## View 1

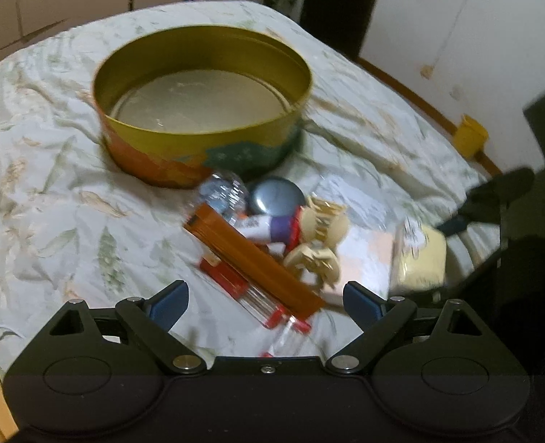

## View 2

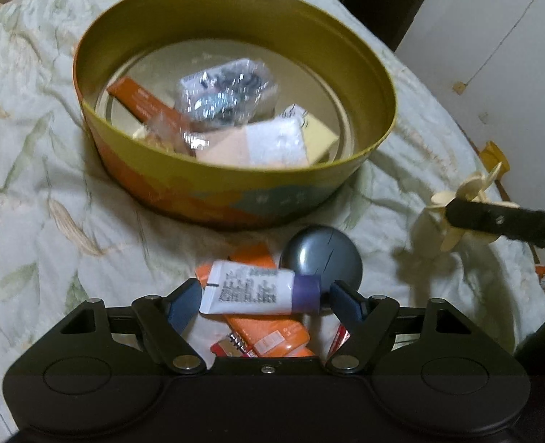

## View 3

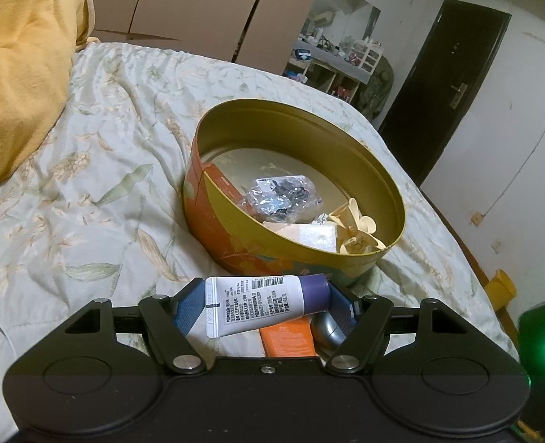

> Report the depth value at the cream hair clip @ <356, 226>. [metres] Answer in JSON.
{"value_m": 0.286}
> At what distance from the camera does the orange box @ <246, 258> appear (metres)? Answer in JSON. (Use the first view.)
{"value_m": 0.202}
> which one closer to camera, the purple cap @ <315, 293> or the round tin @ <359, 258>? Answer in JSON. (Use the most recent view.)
{"value": "purple cap"}
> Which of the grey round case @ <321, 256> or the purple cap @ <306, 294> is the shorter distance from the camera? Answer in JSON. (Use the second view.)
{"value": "purple cap"}
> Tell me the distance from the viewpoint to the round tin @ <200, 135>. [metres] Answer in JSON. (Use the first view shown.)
{"value_m": 0.211}
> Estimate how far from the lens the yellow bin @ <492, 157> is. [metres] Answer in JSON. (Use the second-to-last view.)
{"value_m": 1.199}
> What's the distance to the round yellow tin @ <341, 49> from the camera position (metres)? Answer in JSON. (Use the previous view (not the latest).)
{"value_m": 0.256}
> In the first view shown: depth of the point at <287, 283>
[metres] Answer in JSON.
{"value_m": 0.209}
